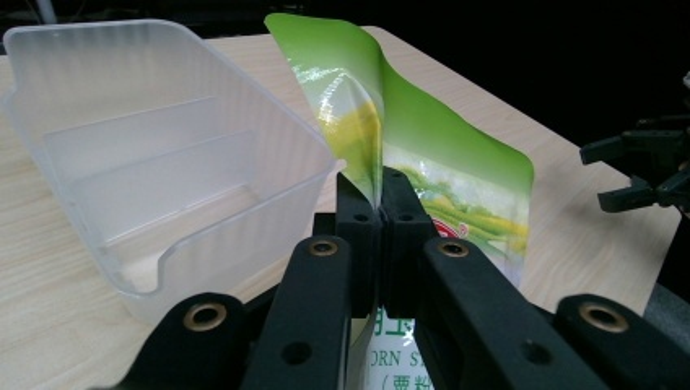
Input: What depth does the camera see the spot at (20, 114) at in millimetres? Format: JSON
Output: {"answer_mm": 277}
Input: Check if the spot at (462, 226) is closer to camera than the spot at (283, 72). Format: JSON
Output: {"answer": true}
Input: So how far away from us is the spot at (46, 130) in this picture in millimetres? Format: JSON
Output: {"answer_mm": 299}
